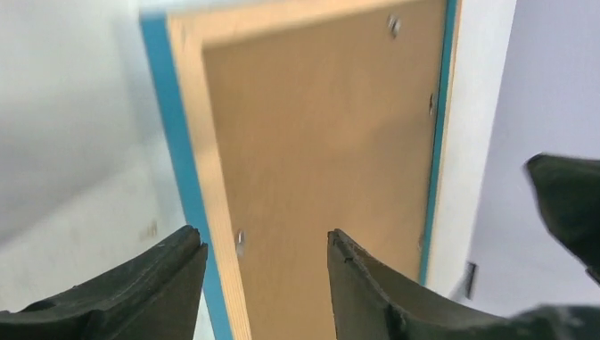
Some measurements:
[request] At what distance from the camera does the spot at (333, 244) appear?
[A] 7 cm [B] 13 cm
[reply] B
[request] please estimate depth for the spot at (233, 127)
[A] 39 cm [B] 11 cm [C] 72 cm [D] 21 cm
[reply] D
[request] The spot at (198, 190) nearer to the lens than the spot at (84, 118)?
[A] No [B] Yes
[reply] A
[request] distance from camera to the spot at (548, 295)?
[A] 172 cm [B] 77 cm [C] 115 cm [D] 257 cm
[reply] B
[request] Distance from the spot at (526, 112) to the spot at (135, 203)?
[A] 256 cm [B] 135 cm [C] 487 cm [D] 71 cm
[reply] D
[request] What's the depth of the spot at (135, 203) in this frame?
[A] 29 cm [B] 11 cm [C] 18 cm
[reply] C
[request] Estimate how far from the lens the spot at (526, 112) is.
[A] 70 cm [B] 15 cm [C] 25 cm [D] 42 cm
[reply] A
